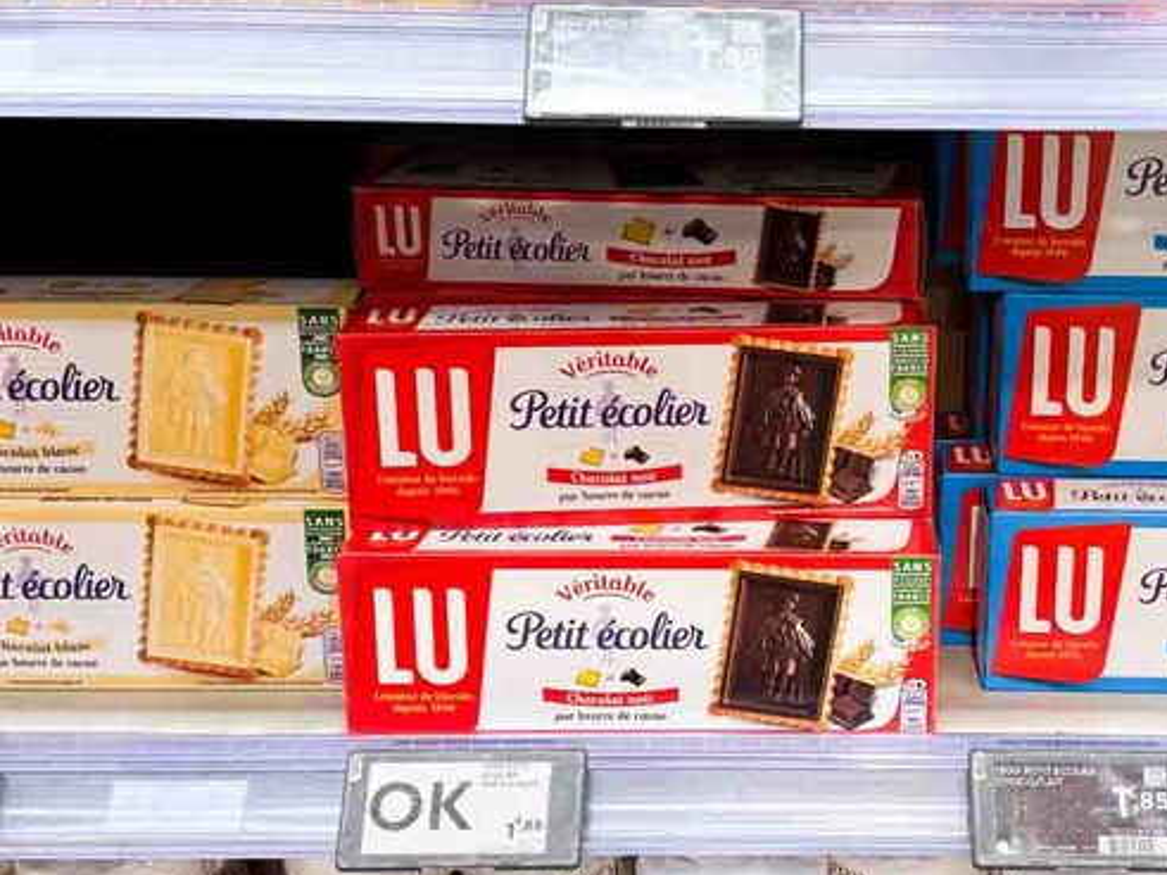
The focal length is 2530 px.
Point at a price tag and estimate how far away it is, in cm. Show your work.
Position in the image: (661, 63)
Edge pixels: (528, 60), (799, 65)
Size in the image = √((799 − 528)² + (65 − 60)²) = 271 px
Actual size ≈ 8.4 cm
Distance from the camera = focal length × actual size / size in the image = 2530 × 8.4 / 271 = 78.4 cm
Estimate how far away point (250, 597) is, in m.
0.924
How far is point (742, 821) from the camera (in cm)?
87.8
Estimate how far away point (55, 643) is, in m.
0.930
